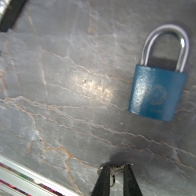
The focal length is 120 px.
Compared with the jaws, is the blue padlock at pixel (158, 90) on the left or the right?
Right.
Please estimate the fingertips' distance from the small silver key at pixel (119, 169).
0.6 cm.
